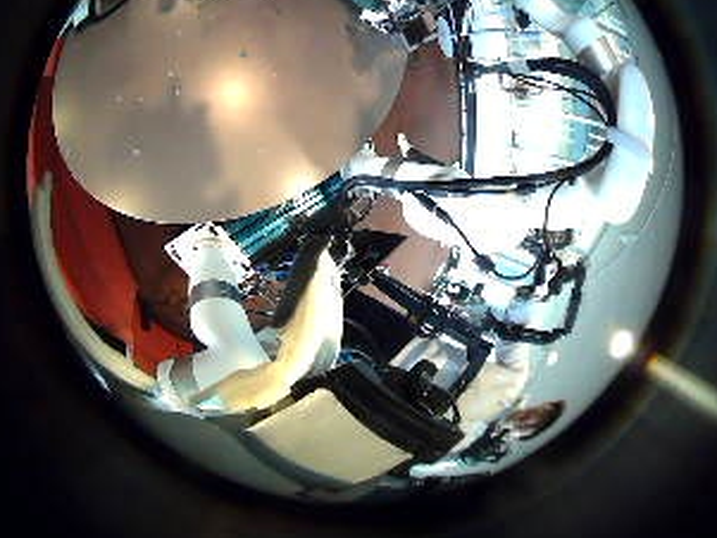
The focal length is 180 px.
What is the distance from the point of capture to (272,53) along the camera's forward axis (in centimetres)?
11.7

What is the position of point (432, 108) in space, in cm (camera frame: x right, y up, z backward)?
(91.0, 170.3, -138.4)

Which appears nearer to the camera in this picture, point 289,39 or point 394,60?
point 289,39

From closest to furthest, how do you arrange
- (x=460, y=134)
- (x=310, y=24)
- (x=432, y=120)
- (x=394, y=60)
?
1. (x=310, y=24)
2. (x=394, y=60)
3. (x=432, y=120)
4. (x=460, y=134)

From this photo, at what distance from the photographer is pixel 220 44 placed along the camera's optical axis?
2.62 inches

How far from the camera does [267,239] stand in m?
0.417

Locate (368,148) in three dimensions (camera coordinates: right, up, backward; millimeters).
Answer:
(29, 323, -421)

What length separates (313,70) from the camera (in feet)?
0.556

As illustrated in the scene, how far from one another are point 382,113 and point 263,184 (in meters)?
0.327

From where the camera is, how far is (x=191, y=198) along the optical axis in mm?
207

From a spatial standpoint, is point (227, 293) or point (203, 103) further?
point (227, 293)

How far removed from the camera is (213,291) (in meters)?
0.249

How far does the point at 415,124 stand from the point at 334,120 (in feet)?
5.606

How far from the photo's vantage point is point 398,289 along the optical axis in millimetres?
794

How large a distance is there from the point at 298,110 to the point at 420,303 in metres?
0.737

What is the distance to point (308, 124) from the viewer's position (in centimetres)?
24.0

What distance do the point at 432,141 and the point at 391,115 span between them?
0.872 meters

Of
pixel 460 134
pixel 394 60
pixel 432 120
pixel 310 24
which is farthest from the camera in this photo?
pixel 460 134

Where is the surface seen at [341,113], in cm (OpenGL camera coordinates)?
(-3.4, 29.6, -25.9)

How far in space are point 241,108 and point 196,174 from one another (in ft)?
0.417

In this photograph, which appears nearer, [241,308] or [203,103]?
[203,103]

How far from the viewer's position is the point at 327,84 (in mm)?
202

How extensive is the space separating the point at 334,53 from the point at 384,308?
0.946 meters
